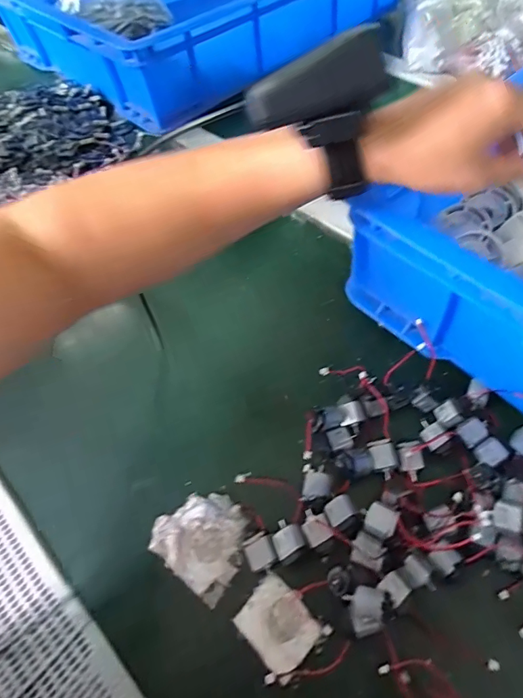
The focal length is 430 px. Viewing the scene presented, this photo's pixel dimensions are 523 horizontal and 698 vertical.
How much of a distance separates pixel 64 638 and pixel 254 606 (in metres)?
0.122

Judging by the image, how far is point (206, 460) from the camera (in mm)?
387

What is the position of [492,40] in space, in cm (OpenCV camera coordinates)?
(34.9, -46.6, 55.5)

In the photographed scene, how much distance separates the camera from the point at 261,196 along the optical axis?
0.237 meters

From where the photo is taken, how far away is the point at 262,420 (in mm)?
392

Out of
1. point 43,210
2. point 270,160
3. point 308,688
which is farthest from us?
point 308,688

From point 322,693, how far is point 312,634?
4.69 inches

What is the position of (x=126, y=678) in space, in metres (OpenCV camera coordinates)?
(-0.079, 0.196, 0.315)

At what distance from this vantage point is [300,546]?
1.035 ft

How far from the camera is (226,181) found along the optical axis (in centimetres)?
22.9

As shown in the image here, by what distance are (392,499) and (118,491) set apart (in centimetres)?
21.1

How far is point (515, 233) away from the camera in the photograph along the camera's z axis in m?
0.342

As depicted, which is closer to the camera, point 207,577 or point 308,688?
point 207,577

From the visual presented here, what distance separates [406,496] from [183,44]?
55.5 centimetres

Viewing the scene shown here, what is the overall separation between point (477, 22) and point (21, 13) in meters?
0.687

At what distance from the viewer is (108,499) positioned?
37.8 cm

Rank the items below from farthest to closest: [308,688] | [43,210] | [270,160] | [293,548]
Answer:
[308,688] > [293,548] > [43,210] > [270,160]

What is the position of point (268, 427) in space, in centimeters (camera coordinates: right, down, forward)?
(0.9, 6.3, 39.0)

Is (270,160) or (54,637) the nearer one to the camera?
(270,160)

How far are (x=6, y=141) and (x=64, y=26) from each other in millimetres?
168

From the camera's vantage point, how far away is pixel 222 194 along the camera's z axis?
9.23 inches

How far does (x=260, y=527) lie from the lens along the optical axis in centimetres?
32.5

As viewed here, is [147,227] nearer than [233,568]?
Yes
